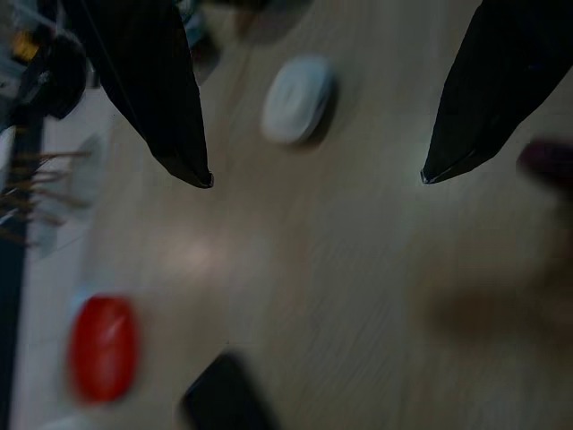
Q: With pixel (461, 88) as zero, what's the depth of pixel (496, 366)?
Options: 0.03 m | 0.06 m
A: 0.06 m
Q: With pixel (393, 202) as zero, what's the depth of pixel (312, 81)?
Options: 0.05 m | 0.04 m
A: 0.04 m
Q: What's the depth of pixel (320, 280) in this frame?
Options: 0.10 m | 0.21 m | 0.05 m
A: 0.21 m
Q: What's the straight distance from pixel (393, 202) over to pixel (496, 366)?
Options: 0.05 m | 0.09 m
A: 0.09 m
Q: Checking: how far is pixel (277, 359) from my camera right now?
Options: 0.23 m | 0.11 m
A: 0.23 m
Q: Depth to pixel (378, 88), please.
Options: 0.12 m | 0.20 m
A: 0.20 m
